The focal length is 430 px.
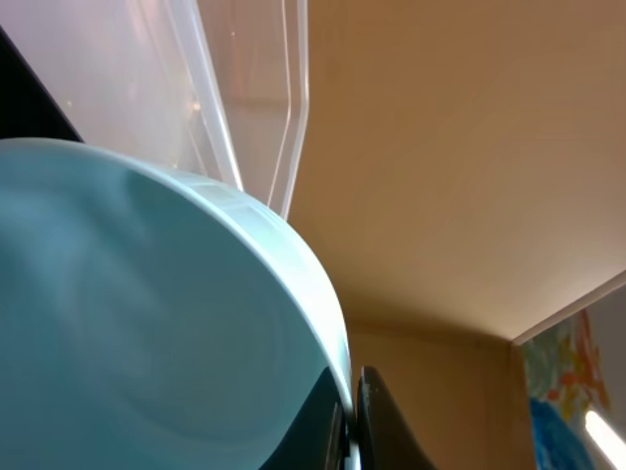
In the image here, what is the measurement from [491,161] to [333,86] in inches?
10.16

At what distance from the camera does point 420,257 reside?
0.878m

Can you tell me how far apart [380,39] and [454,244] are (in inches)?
18.20

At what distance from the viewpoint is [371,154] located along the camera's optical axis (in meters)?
0.636

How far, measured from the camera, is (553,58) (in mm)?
447

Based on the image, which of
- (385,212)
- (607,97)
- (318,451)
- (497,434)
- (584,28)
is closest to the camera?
(318,451)

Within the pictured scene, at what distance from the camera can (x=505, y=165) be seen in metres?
0.604

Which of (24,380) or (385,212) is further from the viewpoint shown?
(385,212)

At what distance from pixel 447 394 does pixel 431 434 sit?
0.398 feet

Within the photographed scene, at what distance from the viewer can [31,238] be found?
120 mm

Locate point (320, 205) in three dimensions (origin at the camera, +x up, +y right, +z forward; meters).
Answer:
(0.054, 0.015, 0.776)

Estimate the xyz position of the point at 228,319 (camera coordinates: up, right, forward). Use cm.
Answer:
(-2.6, -2.6, 13.5)

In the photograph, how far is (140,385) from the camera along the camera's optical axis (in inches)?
5.86

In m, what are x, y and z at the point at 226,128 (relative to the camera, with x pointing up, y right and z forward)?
(0.093, -0.074, 0.377)

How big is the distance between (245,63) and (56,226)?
27.5 centimetres

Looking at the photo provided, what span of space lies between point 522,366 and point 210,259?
4.431 feet

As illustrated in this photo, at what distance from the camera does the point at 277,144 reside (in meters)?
0.366

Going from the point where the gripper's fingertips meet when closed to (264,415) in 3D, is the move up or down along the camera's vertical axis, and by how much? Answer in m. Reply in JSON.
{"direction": "down", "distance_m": 0.025}

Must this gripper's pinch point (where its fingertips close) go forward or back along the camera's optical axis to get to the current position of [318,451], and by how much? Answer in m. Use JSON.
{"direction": "back", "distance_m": 0.035}

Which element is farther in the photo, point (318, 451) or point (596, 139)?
point (596, 139)

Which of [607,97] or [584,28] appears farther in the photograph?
[607,97]

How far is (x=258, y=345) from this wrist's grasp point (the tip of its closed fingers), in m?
0.047

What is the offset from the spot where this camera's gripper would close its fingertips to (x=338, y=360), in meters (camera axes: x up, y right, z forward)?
(0.010, -0.004, -0.013)

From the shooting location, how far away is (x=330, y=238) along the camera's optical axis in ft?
2.861

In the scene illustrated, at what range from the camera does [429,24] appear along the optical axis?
0.445 m

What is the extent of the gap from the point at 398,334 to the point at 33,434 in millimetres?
1239

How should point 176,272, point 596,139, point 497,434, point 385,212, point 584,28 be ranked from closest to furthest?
1. point 176,272
2. point 584,28
3. point 596,139
4. point 385,212
5. point 497,434
